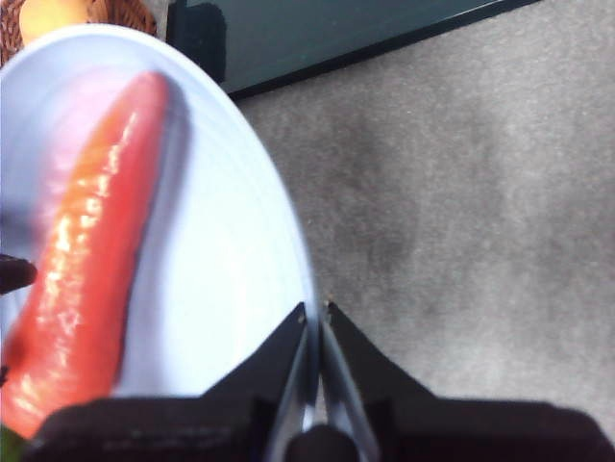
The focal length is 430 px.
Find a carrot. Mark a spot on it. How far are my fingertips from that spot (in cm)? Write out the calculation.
Where the fingertips would meet: at (318, 333), depth ≈ 12.3 cm
Carrot: at (87, 261), depth ≈ 17.4 cm
Ahead = object depth − fingertip depth = 17.4 − 12.3 = 5.1 cm
Right of the fingertips ≈ -9.2 cm
Down from the fingertips ≈ -1.7 cm
Distance = √(ahead² + right² + down²) = √(5.1² + (-9.2)² + (-1.7)²) = 10.7 cm
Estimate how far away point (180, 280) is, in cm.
17.5
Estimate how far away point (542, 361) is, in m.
0.164
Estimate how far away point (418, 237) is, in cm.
19.9
